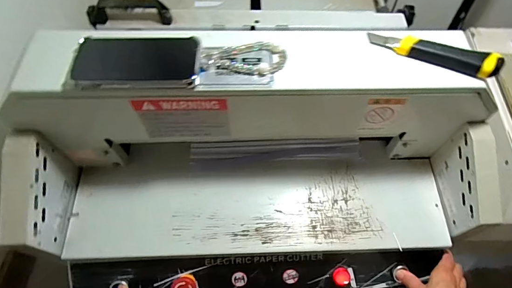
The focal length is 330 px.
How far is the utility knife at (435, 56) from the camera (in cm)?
42.9
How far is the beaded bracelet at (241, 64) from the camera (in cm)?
41.3
